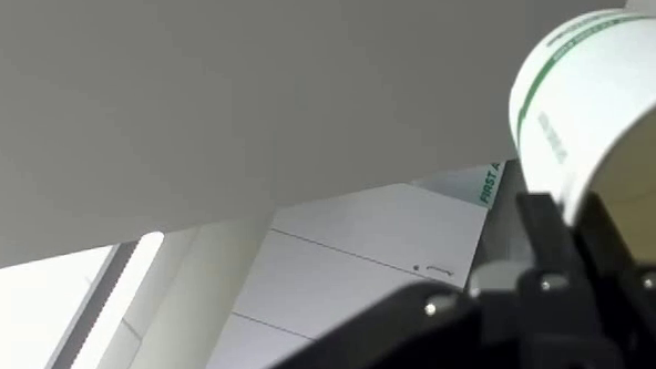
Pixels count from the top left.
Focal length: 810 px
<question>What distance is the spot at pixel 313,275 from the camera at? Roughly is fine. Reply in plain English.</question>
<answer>Estimated at 4.16m.</answer>
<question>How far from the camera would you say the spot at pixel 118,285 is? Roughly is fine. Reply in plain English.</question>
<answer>The spot at pixel 118,285 sits about 3.61m away.</answer>
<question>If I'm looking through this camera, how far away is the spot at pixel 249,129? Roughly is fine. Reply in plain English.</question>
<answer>It's about 0.98m away.</answer>
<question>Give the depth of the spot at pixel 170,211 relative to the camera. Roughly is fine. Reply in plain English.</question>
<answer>I'd estimate 1.08m.</answer>
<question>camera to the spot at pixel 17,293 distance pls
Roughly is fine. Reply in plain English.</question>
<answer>Around 3.39m.</answer>
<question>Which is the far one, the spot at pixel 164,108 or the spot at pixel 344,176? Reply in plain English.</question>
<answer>I think the spot at pixel 344,176.</answer>
